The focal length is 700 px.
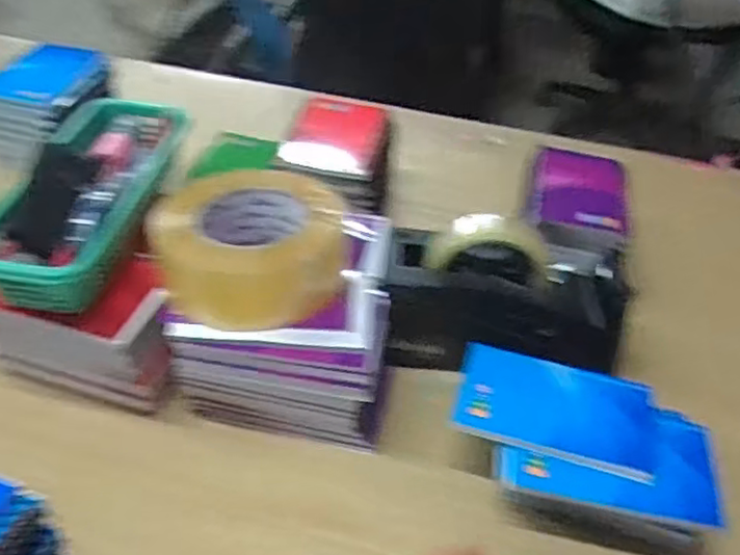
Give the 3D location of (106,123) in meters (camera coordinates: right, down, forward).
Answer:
(-0.224, -0.131, 0.595)

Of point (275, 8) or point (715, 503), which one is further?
point (275, 8)

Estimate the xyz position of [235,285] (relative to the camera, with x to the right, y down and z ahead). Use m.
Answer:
(-0.092, 0.005, 0.477)

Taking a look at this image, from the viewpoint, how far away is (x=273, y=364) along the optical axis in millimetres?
485

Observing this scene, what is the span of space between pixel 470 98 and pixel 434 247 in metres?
2.151

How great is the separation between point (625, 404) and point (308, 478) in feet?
0.772

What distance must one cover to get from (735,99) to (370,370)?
250.0cm

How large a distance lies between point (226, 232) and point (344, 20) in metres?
2.173

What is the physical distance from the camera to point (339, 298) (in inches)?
19.68

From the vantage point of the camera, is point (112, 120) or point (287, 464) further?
point (112, 120)

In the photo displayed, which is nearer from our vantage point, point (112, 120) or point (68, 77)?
point (112, 120)

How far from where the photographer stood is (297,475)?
0.527 metres

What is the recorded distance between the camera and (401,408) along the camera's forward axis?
566mm

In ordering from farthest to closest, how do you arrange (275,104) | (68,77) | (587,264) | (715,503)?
(275,104) > (68,77) > (587,264) > (715,503)

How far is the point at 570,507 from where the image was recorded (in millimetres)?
447

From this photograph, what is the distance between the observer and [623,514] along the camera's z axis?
440 mm

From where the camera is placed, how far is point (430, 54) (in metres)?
2.517

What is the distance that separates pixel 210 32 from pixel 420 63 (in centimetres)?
79.1

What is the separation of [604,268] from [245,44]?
2297 millimetres

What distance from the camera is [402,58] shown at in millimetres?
2567

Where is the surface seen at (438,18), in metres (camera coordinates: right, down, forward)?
(0.237, -0.904, 2.445)

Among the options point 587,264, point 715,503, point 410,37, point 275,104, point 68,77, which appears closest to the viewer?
point 715,503

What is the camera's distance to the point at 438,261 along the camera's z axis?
562 millimetres
